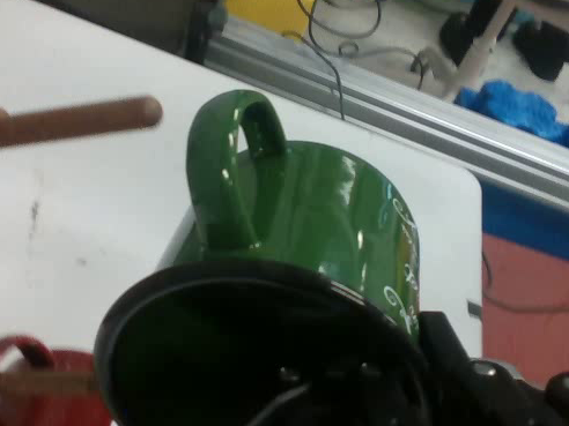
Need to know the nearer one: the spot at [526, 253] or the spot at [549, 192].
Pretty sure it's the spot at [549, 192].
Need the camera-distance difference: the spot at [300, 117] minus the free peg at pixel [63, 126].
The spot at [300, 117] is farther by 57.4 centimetres.
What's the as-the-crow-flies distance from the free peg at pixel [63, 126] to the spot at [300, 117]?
Around 58.5 centimetres.
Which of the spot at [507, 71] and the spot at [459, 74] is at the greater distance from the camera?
The spot at [507, 71] is the farther one.
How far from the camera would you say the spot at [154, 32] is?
Roughly 88.3 centimetres.
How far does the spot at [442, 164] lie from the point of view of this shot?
The depth is 78.2 centimetres.
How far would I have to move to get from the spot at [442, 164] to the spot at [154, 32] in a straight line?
I get 39.3 centimetres.
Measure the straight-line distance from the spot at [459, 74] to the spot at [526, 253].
About 81.2 centimetres.
